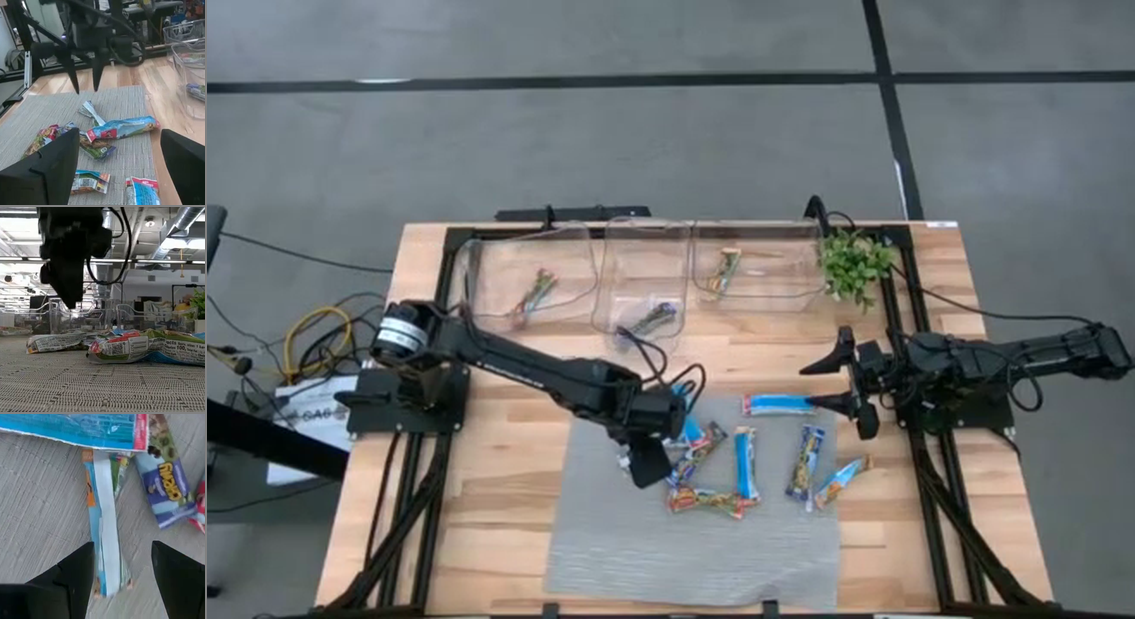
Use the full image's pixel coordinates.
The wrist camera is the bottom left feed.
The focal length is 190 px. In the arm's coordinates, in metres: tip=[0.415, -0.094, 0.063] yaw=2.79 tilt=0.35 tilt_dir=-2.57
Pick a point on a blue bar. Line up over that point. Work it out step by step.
Blue bar: at (107, 528)
Going straight down, the gripper lands at: (107, 537)
Offset right in the picture ≈ -0.001 m
Offset up in the picture ≈ 0.007 m
Picture right, in the arm's axes = (cos(yaw), sin(yaw)) = (cos(2.79), sin(2.79)) = (-0.939, 0.344)
Picture up, in the arm's axes = (-sin(yaw), cos(yaw)) = (-0.344, -0.939)
Move = offset right * picture right + offset up * picture up = -0.001 * (-0.939, 0.344) + 0.007 * (-0.344, -0.939) = (-0.001, -0.007) m
Target = tip + move = (0.415, -0.094) + (-0.001, -0.007) = (0.414, -0.101) m
Distance to move = sqrt((-0.001)^2 + (-0.007)^2) = 0.007 m
Lined up before the move (within 0.02 m)? 0.007 < 0.02, so yes
